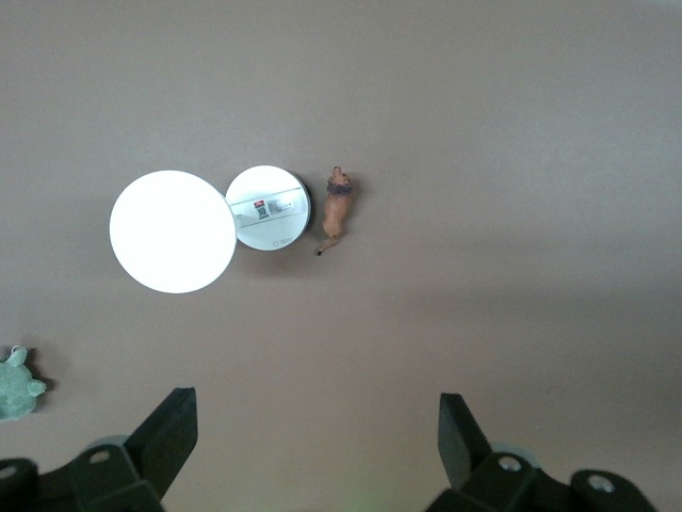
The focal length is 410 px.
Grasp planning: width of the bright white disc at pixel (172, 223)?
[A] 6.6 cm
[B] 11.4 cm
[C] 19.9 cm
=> [B] 11.4 cm
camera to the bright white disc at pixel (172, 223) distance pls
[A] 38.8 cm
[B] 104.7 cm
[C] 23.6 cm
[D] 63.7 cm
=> [A] 38.8 cm
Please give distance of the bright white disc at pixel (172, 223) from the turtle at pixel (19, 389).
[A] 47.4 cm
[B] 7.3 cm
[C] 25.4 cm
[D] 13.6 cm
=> [A] 47.4 cm
